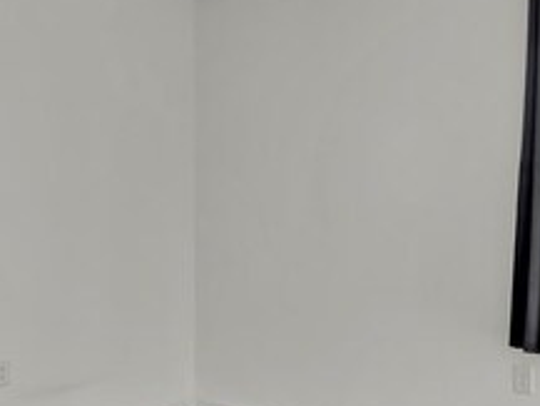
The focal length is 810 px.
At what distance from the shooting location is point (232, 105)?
14.9 ft

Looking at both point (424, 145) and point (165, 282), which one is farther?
point (165, 282)

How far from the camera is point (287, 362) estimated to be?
4.32 meters

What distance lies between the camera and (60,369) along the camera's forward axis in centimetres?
399

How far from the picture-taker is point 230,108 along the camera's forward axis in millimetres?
4551

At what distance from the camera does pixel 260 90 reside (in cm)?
442

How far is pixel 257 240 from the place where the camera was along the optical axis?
4.44 metres

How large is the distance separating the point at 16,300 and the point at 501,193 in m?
2.25

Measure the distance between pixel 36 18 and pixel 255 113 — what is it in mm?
1234

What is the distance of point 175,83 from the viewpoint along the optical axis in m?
4.58

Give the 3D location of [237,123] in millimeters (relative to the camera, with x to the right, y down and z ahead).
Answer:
(-175, -442, 4519)

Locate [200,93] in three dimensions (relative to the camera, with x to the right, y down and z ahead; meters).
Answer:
(-0.40, -0.63, 4.68)

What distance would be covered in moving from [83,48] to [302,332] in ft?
5.99

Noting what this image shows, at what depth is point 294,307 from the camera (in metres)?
4.30

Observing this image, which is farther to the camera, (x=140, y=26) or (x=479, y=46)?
(x=140, y=26)

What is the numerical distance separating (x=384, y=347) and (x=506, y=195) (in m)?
0.97

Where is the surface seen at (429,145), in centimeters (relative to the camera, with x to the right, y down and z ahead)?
(75, -27, 378)

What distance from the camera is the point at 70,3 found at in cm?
402

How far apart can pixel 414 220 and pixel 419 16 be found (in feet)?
3.17

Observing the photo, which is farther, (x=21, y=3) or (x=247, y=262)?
(x=247, y=262)

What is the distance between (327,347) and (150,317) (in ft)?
3.24
